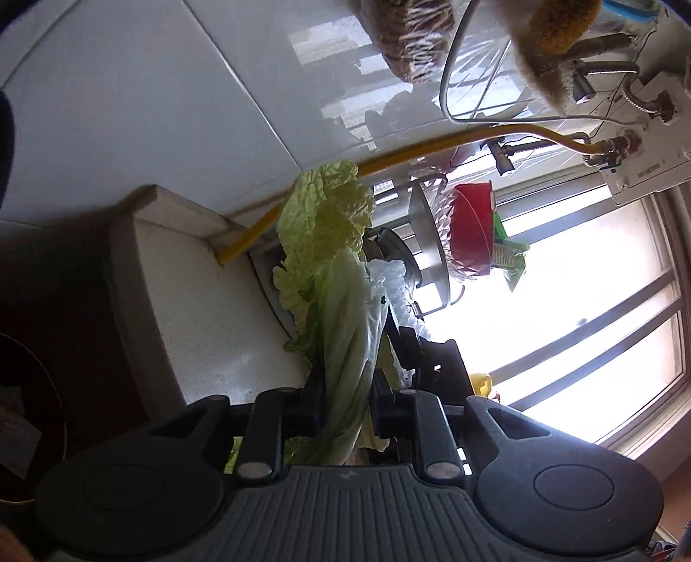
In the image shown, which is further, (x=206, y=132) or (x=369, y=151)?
(x=369, y=151)

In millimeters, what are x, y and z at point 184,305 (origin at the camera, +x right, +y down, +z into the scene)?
(-173, 11, 320)

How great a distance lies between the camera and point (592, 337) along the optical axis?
1.28 meters

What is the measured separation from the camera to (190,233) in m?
0.37

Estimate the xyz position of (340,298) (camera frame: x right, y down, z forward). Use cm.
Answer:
(-0.2, 0.1, 12.4)

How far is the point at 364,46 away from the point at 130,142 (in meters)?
0.18

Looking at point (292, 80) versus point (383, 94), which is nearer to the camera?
point (292, 80)

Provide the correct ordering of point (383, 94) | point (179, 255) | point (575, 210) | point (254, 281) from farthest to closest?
point (575, 210) → point (254, 281) → point (179, 255) → point (383, 94)

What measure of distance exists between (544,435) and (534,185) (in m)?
1.42

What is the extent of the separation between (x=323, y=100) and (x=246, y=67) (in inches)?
3.51

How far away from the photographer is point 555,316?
4.217ft

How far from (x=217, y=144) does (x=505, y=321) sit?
1.36m

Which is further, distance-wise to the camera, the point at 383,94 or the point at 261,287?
the point at 261,287

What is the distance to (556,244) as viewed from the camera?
48.64 inches

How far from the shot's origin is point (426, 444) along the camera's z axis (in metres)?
0.07

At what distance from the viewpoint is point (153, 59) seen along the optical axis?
0.395 feet

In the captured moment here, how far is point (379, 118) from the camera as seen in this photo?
0.30 metres

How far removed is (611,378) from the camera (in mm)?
1247

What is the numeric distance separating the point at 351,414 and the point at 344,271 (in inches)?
2.19

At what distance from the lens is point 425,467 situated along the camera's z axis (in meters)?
0.06

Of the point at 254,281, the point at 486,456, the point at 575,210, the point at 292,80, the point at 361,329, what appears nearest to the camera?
the point at 486,456

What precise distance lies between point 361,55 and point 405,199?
48.3 cm

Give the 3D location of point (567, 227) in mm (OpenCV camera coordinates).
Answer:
(1028, -314, 1208)
